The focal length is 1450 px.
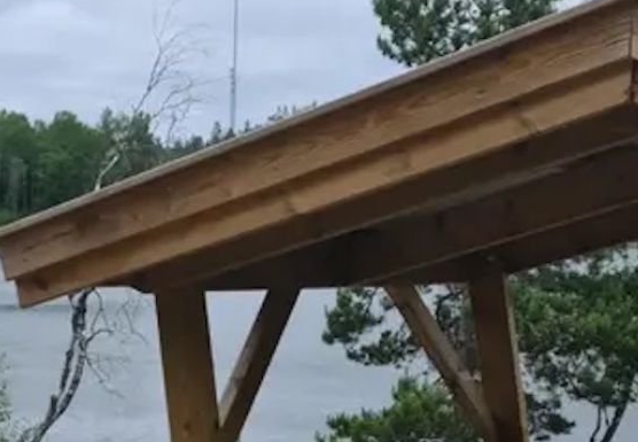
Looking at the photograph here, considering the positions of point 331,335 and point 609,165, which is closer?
point 609,165

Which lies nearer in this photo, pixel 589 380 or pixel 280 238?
pixel 280 238

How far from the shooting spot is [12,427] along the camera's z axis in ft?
41.4

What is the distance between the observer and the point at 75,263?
11.6ft

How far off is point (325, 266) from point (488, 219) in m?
0.48

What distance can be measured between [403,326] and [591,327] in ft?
5.85

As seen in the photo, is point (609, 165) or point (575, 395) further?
point (575, 395)

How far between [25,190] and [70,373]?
15.3 m

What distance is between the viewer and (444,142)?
314 centimetres

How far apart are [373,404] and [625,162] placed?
15.4 m

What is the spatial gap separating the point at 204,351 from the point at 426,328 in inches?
47.3

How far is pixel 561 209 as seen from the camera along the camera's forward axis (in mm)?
4134

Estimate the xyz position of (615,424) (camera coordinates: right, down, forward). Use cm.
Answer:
(274, 189, 1372)

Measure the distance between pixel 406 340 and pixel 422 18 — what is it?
2818 millimetres

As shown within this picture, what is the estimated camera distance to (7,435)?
1159cm

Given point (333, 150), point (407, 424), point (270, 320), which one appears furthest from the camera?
point (407, 424)

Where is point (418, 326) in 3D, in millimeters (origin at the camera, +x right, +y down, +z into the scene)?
(316, 338, 4684)

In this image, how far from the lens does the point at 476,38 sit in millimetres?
12540

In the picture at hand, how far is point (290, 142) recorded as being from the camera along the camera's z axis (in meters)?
3.29

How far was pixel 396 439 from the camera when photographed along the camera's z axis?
11959 millimetres

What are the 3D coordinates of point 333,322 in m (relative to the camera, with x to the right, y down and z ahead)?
(0.13, 0.91, 13.16)

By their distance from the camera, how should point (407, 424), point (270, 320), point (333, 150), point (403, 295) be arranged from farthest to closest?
point (407, 424) > point (403, 295) > point (270, 320) > point (333, 150)

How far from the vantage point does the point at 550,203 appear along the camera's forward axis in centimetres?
414
